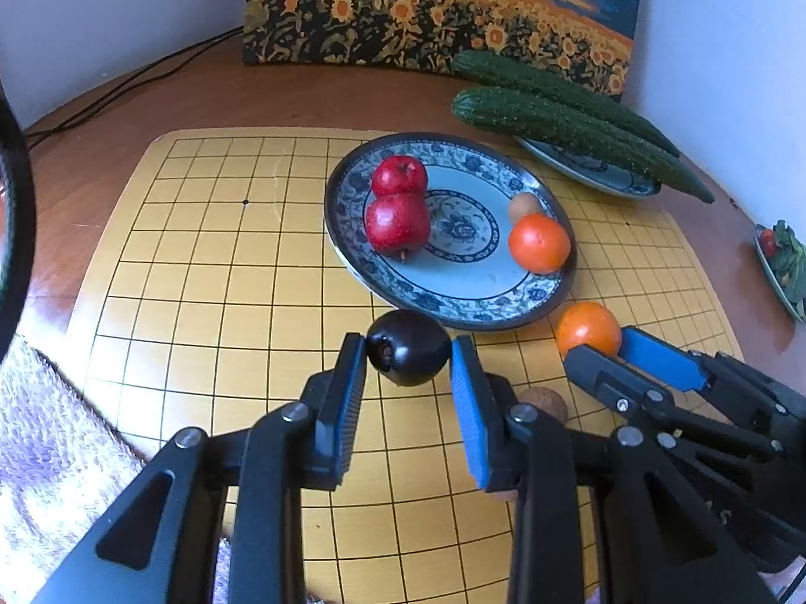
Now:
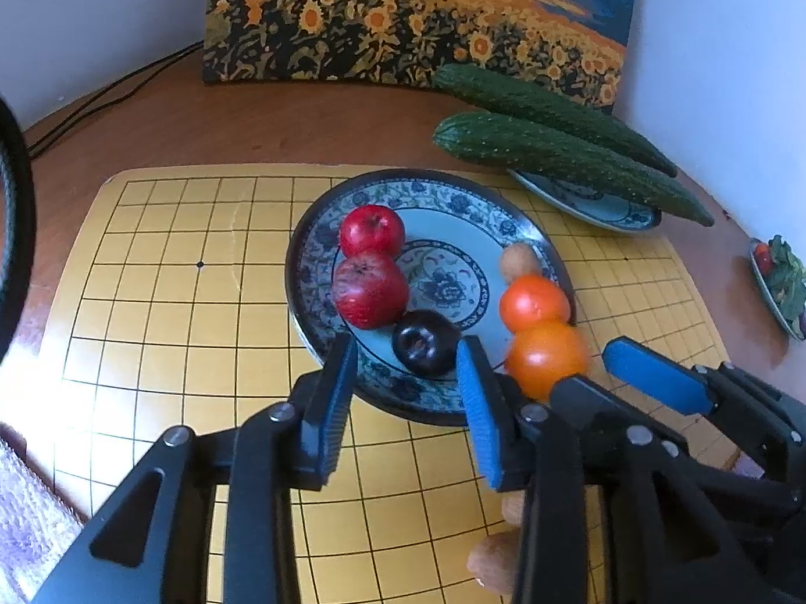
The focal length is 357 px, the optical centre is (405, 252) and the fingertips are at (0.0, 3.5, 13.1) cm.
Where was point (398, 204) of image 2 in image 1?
[420, 162]
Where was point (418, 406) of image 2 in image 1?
[437, 315]
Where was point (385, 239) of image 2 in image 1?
[412, 182]
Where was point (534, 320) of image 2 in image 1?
[538, 251]
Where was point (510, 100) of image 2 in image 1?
[521, 83]
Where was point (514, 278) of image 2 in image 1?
[521, 220]
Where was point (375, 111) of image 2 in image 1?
[400, 92]
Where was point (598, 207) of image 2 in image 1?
[601, 177]
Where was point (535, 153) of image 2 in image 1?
[540, 123]
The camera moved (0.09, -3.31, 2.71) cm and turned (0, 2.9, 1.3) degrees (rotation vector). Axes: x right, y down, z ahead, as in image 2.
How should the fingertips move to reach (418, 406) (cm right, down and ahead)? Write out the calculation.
Match in image 1: (437, 315)
Lens distortion: too large to triangulate
Depth by eye ≈ 13.0 cm
Right of the camera ≈ 0.5 cm
Down from the camera ≈ 6.0 cm
Offset = (right, down, depth) - fingertips = (0.5, 6.0, 13.0) - (0.0, 3.5, 13.1) = (0.5, 2.5, -0.1) cm
Is that point where the fingertips would close? no
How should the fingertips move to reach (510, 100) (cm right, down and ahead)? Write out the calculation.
Match in image 1: (521, 83)
Lens distortion: too large to triangulate
Depth by eye ≈ 27.5 cm
Right of the camera ≈ 9.0 cm
Down from the camera ≈ -13.0 cm
Offset = (right, down, depth) - fingertips = (9.0, -13.0, 27.5) - (0.0, 3.5, 13.1) = (9.0, -16.5, 14.4) cm
Is that point where the fingertips would close? no
